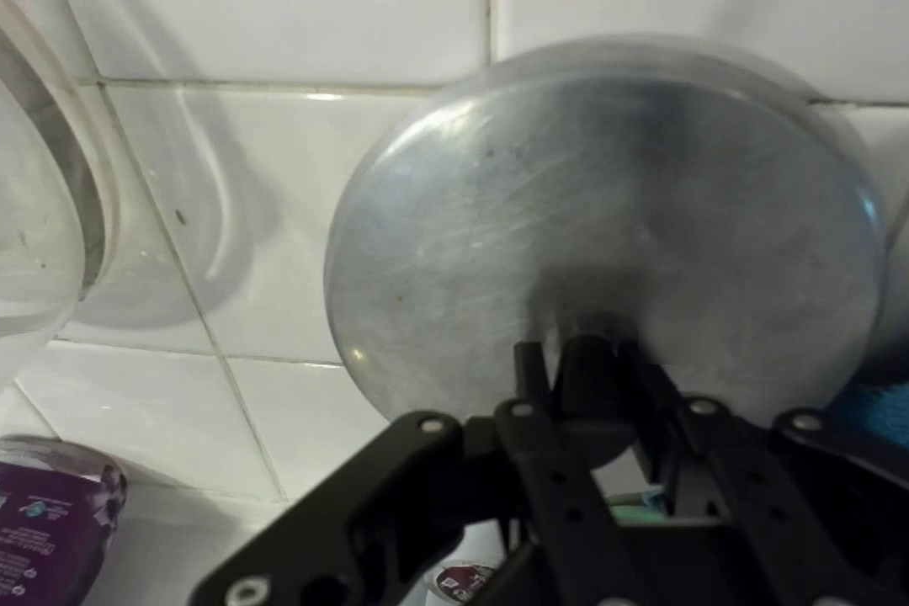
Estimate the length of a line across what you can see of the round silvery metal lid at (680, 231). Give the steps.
Actual size ≈ 14.3 cm
Opposite edges: (331, 226), (882, 234)
Size in pixels = √((882 − 331)² + (234 − 226)²) = 551 px
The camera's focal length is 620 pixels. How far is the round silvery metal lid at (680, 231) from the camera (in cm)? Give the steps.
Distance from the camera = focal length × actual size / size in pixels = 620 × 14.3 / 551 = 16.1 cm
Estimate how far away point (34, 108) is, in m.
0.153
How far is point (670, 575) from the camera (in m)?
0.086
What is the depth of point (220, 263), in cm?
21.5
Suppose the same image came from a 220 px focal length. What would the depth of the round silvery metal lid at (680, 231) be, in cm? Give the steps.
Distance from the camera = focal length × actual size / size in pixels = 220 × 14.3 / 551 = 5.7 cm
